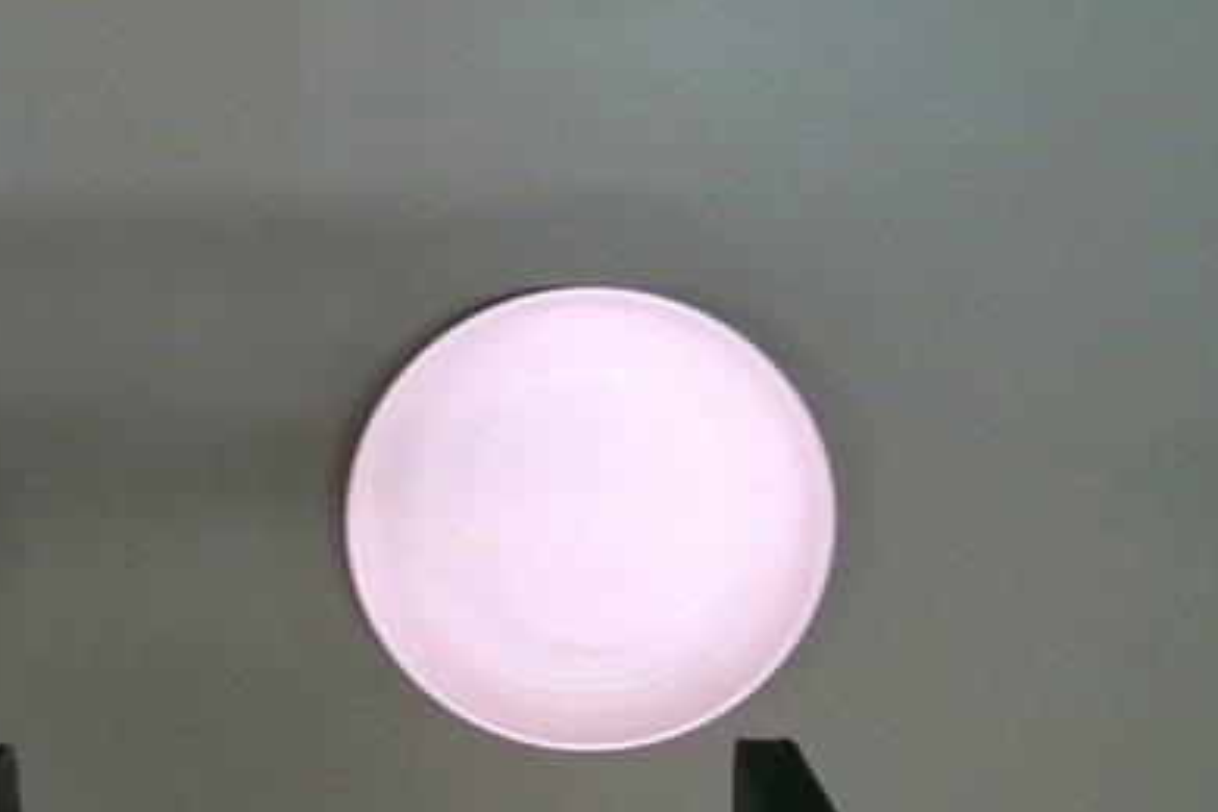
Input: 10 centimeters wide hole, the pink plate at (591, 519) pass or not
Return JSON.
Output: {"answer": false}
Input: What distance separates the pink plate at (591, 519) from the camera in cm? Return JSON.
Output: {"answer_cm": 51.5}
